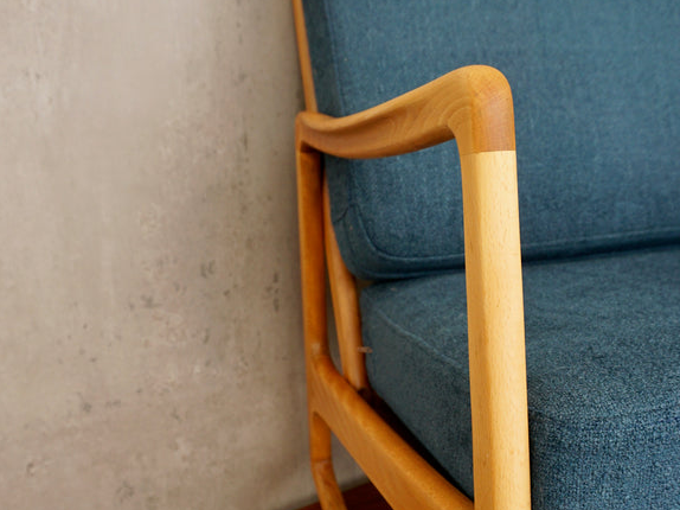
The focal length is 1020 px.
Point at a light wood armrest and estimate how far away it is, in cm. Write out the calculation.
Location: (423, 118)
Endpoints: (299, 138), (511, 103)
Size in pixels = sqrt((511 - 299)^2 + (138 - 103)^2) = 215 px
Physical size ≈ 25.0 cm
Distance = focal length * physical size / size in pixels = 1020 * 25.0 / 215 = 118.6 cm
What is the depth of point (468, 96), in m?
1.105
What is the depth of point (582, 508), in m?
1.166
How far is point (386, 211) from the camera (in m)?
1.727
